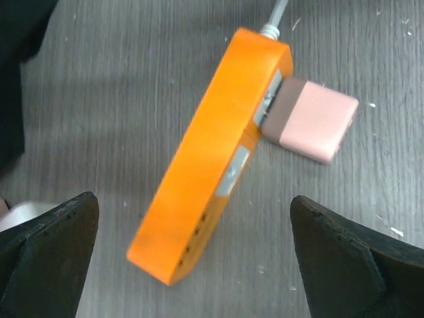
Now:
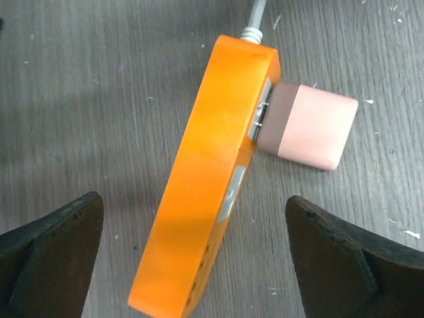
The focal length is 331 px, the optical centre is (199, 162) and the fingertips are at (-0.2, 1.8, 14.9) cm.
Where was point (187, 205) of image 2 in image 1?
[189, 179]
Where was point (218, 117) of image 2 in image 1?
[227, 103]
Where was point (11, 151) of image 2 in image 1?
[41, 117]
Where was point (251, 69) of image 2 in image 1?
[263, 61]
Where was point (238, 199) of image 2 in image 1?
[239, 181]
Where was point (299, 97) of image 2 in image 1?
[304, 92]
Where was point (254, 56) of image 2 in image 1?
[267, 49]
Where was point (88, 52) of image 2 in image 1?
[122, 35]
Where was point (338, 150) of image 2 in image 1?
[335, 144]
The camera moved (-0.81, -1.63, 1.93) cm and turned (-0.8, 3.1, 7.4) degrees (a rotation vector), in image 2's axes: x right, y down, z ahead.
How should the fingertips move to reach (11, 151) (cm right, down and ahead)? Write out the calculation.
Match in image 1: (41, 117)
Lens distortion: small
Corrected for the turn = (41, 117) rotated by (0.8, -3.1, -7.4) degrees = (13, 133)
Shift in y = 133 - 151 = -18 px
Pixels from centre = 133 - 162 = -29 px
Depth = (focal length * move down - pixels from centre * move ahead) / shift = (331 * (-1.63) - (-29) * 1.93) / (-18) = (-539.53 - (-55.97)) / (-18) = -483.56 / (-18) = 26.9 cm
Right of the camera = (x - centre x) * depth / focal length = (11 - 199) * 26.9 / 331 = -15.3 cm
Down from the camera = (y - centre y) * depth / focal length = (151 - 162) * 26.9 / 331 = -0.9 cm
Offset = (right, down, depth) - fingertips = (-15.3, -0.9, 26.9) - (-0.2, 1.8, 14.9) = (-15.1, -2.7, 12.0) cm
Between the fingers? no
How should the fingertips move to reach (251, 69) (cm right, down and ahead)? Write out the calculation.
Match in image 1: (263, 61)
Lens distortion: small
Corrected for the turn = (263, 61) rotated by (0.8, -3.1, -7.4) degrees = (231, 51)
Shift in x = 231 - 251 = -20 px
Pixels from centre = 231 - 199 = 32 px
Depth = (focal length * move right - pixels from centre * move ahead) / shift = (331 * (-0.81) - 32 * 1.93) / (-20) = (-268.11 - 61.76) / (-20) = -329.87 / (-20) = 16.5 cm
Right of the camera = (x - centre x) * depth / focal length = (251 - 199) * 16.5 / 331 = 2.6 cm
Down from the camera = (y - centre y) * depth / focal length = (69 - 162) * 16.5 / 331 = -4.6 cm
Offset = (right, down, depth) - fingertips = (2.6, -4.6, 16.5) - (-0.2, 1.8, 14.9) = (2.8, -6.4, 1.6) cm
Between the fingers? no
